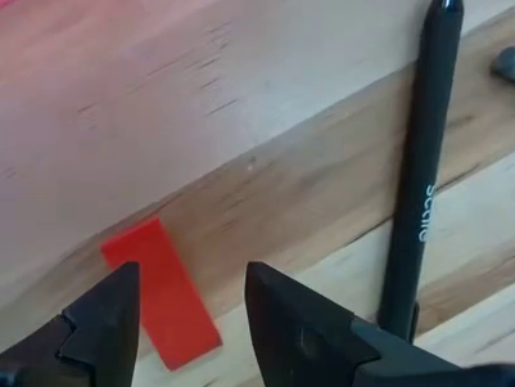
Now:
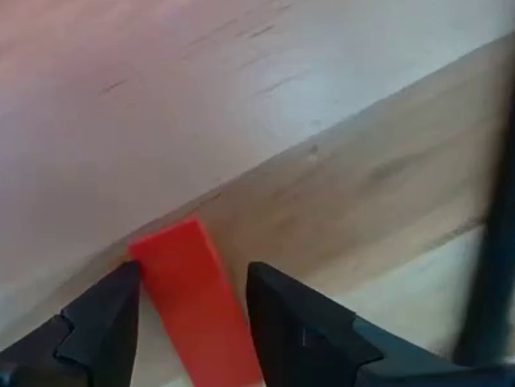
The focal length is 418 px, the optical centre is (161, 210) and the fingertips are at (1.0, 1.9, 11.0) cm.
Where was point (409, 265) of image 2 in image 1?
[333, 256]
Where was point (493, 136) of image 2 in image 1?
[395, 150]
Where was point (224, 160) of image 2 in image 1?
[181, 168]
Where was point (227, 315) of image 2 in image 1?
[188, 300]
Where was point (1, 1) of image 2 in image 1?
out of view
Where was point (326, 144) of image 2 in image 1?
[263, 156]
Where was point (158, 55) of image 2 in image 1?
[123, 83]
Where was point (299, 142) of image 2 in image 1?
[240, 154]
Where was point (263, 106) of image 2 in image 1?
[213, 124]
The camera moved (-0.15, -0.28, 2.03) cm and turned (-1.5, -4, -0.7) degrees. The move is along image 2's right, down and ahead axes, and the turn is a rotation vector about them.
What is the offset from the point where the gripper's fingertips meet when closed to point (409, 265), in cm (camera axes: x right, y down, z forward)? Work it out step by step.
Same point in image 1: (333, 256)
Lens distortion: small
Without the rotation = (333, 256) rotated by (1.5, 4, 0.7) degrees = (367, 249)
Parallax in x = 367 - 409 = -42 px
Pixels from centre = 367 - 161 = 206 px
Depth = (focal length * move right - pixels from centre * move ahead) / parallax = (418 * (-0.15) - 206 * 2.03) / (-42) = (-62.7 - 418.18) / (-42) = -480.88 / (-42) = 11.4 cm
Right of the camera = (x - centre x) * depth / focal length = (409 - 161) * 11.4 / 418 = 6.8 cm
Down from the camera = (y - centre y) * depth / focal length = (265 - 210) * 11.4 / 418 = 1.5 cm
Offset = (right, down, depth) - fingertips = (6.8, 1.5, 11.4) - (1.0, 1.9, 11.0) = (5.8, -0.4, 0.4) cm
If I closed now, would that point be between the fingertips? no
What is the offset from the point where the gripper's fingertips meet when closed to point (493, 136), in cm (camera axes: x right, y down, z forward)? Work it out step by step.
Same point in image 1: (395, 150)
Lens distortion: small
Without the rotation = (395, 150) rotated by (1.5, 4, 0.7) degrees = (437, 139)
Parallax in x = 437 - 493 = -56 px
Pixels from centre = 437 - 161 = 276 px
Depth = (focal length * move right - pixels from centre * move ahead) / parallax = (418 * (-0.15) - 276 * 2.03) / (-56) = (-62.7 - 560.28) / (-56) = -622.98 / (-56) = 11.1 cm
Right of the camera = (x - centre x) * depth / focal length = (493 - 161) * 11.1 / 418 = 8.8 cm
Down from the camera = (y - centre y) * depth / focal length = (136 - 210) * 11.1 / 418 = -2.0 cm
Offset = (right, down, depth) - fingertips = (8.8, -2.0, 11.1) - (1.0, 1.9, 11.0) = (7.8, -3.9, 0.1) cm
If I closed now, would that point be between the fingertips? no
